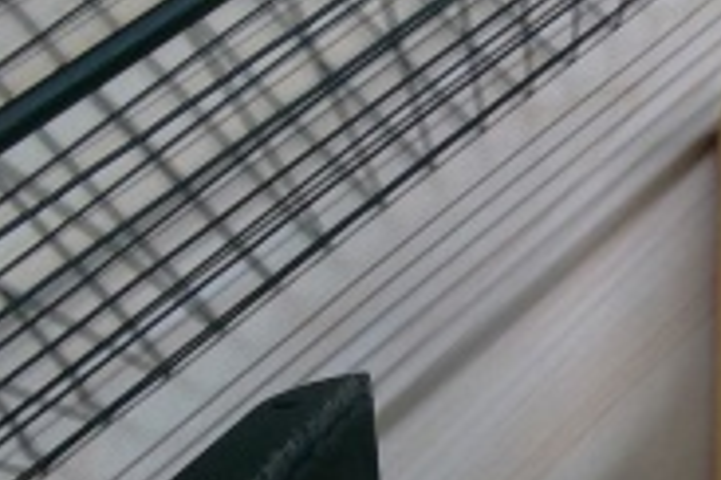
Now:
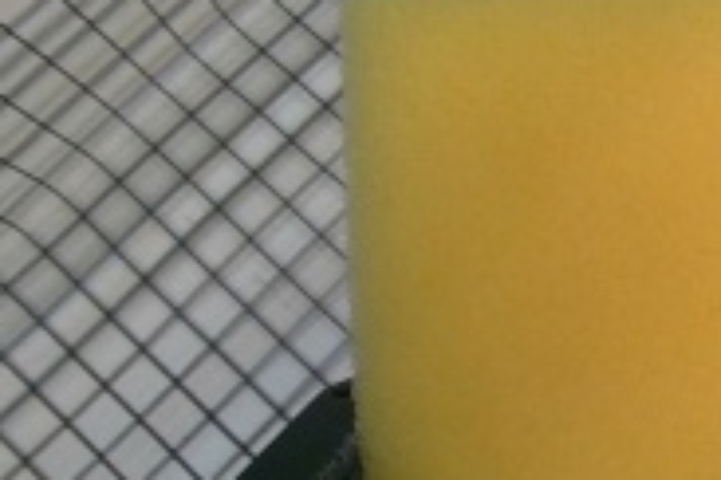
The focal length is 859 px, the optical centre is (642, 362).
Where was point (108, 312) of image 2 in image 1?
out of view
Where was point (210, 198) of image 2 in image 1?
out of view
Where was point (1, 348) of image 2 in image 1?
out of view
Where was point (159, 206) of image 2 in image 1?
out of view
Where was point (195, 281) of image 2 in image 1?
out of view
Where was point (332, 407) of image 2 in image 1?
on the gripper
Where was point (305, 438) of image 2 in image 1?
on the gripper
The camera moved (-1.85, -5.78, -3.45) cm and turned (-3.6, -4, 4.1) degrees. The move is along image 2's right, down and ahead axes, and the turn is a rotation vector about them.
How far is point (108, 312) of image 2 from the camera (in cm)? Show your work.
Match in image 1: out of view, so can't triangulate
Depth ≈ 22.0 cm
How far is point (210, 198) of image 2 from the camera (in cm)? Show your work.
Match in image 1: out of view, so can't triangulate
Depth ≈ 22.5 cm
